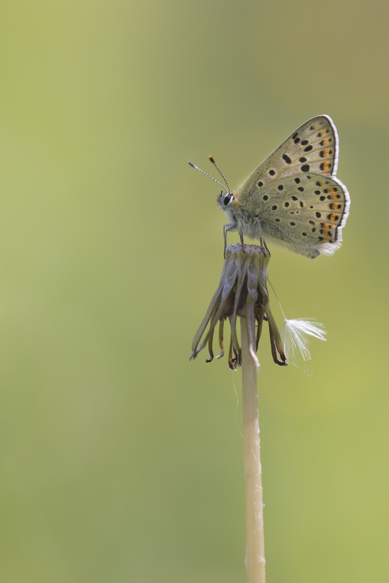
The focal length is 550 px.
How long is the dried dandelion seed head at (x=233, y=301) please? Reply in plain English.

Tip to tip, the dried dandelion seed head at (x=233, y=301) measures about 1.5 centimetres.

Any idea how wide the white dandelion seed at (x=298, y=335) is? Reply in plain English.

From the image, the width of the white dandelion seed at (x=298, y=335) is estimated at 0.7 centimetres.

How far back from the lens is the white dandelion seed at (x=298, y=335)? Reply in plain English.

The white dandelion seed at (x=298, y=335) lies at roughly 8.1 centimetres from the camera.

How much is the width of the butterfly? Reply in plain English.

Edge to edge, the butterfly spans 2.2 centimetres.

